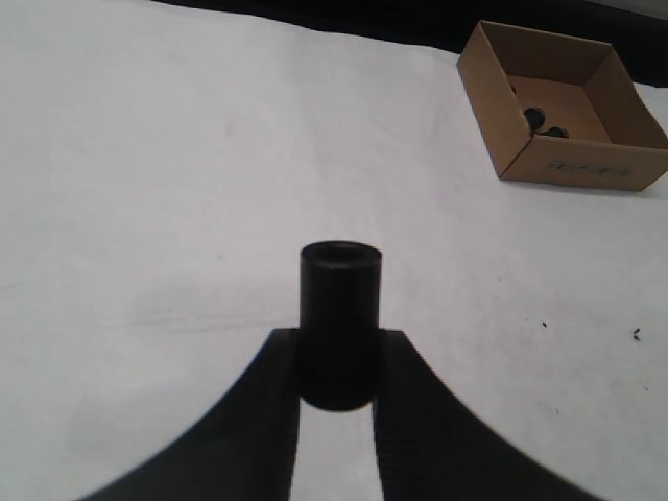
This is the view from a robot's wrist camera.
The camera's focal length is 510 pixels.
1. Were the box at (564, 166) exchanged with an item placed at the very middle of the picture, in which direction, right or left, would the item be carried?
right
2. If you covered the left half of this photo with your hand, would most of the box at (564, 166) still be visible?
yes
